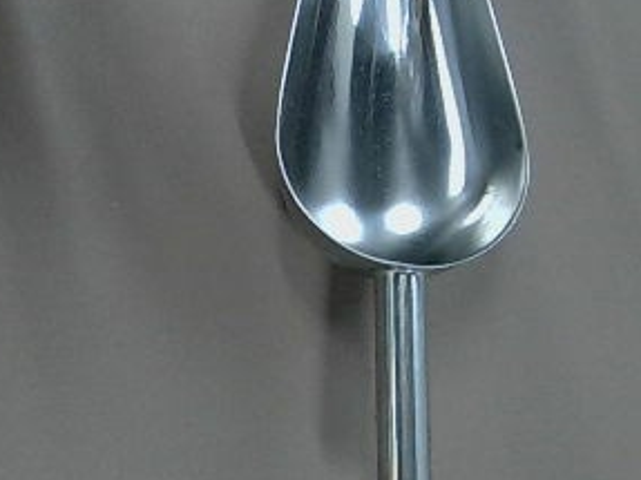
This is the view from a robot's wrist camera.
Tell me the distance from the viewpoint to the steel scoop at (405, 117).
40.8 centimetres, roughly.

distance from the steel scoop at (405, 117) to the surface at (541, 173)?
approx 7.3 centimetres

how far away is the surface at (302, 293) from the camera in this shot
It's about 41.3 centimetres away.

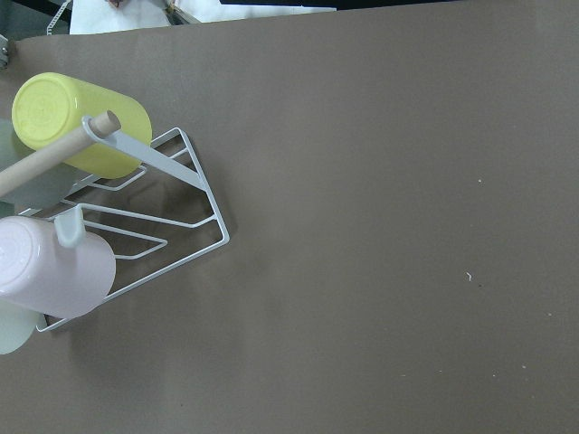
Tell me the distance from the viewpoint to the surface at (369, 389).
37.5 centimetres, roughly.

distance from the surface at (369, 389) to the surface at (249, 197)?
approx 21.2 centimetres

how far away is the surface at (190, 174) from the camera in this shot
It's about 39.7 centimetres away.

